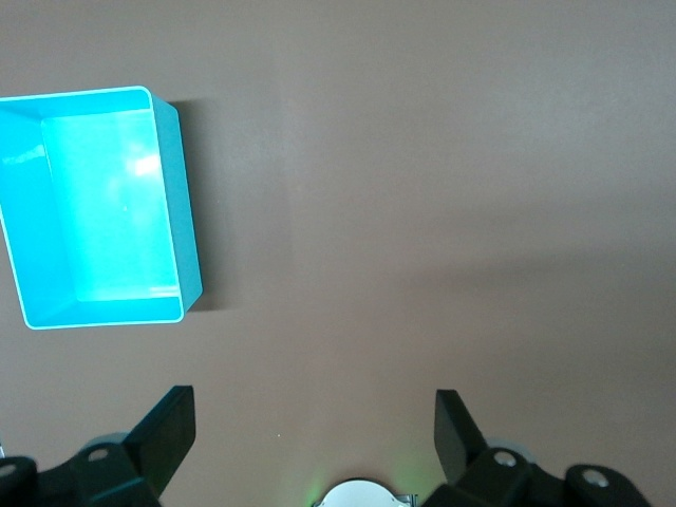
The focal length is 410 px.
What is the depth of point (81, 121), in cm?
63.2
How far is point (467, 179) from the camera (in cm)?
62.3
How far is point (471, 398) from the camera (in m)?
0.70
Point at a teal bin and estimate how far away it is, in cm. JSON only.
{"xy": [97, 217], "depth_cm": 66.1}
